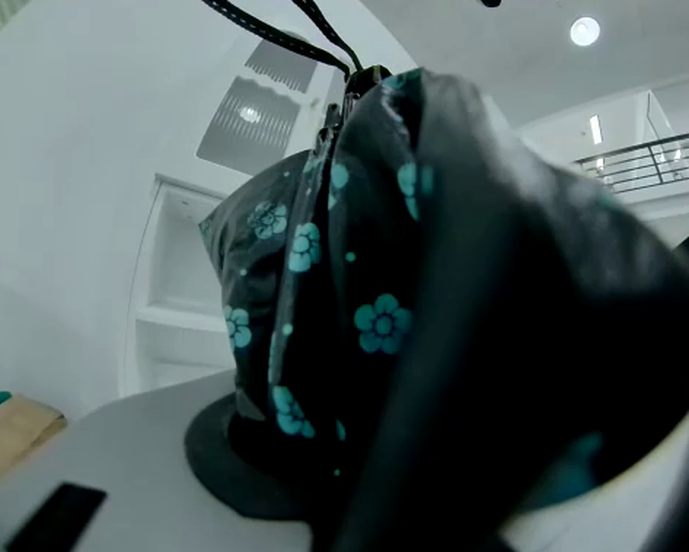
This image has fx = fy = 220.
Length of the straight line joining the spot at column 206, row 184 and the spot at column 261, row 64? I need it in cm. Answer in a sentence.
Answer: The distance separating the spot at column 206, row 184 and the spot at column 261, row 64 is roughly 41.9 centimetres.
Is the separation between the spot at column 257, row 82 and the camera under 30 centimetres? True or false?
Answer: False
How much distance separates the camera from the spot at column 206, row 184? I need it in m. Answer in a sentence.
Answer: The spot at column 206, row 184 lies at roughly 0.422 metres from the camera.
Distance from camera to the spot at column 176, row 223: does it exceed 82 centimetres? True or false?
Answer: False
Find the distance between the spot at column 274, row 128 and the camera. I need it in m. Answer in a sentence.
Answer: Seen from the camera, the spot at column 274, row 128 lies at a depth of 0.498 metres.
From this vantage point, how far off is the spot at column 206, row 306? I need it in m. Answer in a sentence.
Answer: From the viewpoint of this photo, the spot at column 206, row 306 is 0.645 metres away.
